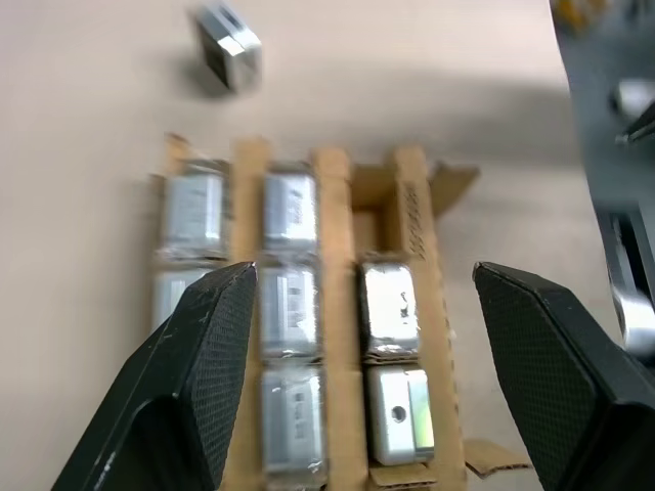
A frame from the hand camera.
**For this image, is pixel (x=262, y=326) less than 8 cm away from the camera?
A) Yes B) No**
B) No

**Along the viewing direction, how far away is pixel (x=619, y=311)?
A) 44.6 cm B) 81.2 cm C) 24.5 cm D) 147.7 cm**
C) 24.5 cm

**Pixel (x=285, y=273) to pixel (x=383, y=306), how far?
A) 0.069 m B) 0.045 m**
B) 0.045 m

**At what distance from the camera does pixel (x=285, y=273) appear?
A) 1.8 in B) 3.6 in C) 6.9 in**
C) 6.9 in

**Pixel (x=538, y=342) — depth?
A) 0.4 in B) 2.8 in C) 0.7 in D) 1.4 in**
B) 2.8 in

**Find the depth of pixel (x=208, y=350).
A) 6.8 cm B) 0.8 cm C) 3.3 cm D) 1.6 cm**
A) 6.8 cm

